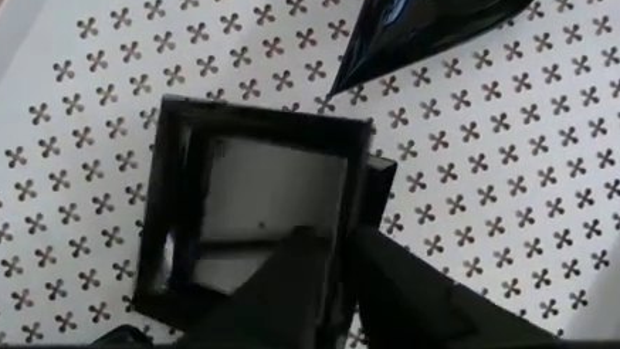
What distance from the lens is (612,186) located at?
16.6 cm

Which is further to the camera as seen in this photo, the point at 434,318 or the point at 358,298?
the point at 358,298

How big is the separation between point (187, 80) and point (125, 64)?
2.1cm

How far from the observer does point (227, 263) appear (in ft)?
0.436

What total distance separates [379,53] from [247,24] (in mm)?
46

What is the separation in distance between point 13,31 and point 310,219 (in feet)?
0.370

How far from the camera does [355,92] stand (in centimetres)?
15.6

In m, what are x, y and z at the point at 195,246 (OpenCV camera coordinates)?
(-0.033, 0.021, 0.132)

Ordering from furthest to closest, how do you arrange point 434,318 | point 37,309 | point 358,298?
point 37,309, point 358,298, point 434,318

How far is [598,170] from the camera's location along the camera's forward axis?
0.542ft

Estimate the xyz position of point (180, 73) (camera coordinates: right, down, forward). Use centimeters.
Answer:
(-4.2, -3.3, 15.0)

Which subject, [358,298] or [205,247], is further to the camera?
[205,247]

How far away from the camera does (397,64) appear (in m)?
0.138

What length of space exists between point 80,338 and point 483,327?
13.5cm

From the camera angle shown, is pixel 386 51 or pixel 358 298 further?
pixel 386 51

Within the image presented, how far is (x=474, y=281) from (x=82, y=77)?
0.148 m

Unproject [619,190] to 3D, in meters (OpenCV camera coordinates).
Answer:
(0.111, 0.006, 0.167)

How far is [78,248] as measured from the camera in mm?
148

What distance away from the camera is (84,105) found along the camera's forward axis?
0.483 feet

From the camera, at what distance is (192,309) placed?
5.05 inches

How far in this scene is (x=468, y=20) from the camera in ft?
0.466

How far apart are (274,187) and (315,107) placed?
3.9 cm

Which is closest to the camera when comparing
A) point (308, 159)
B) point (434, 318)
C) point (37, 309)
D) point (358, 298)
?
point (434, 318)
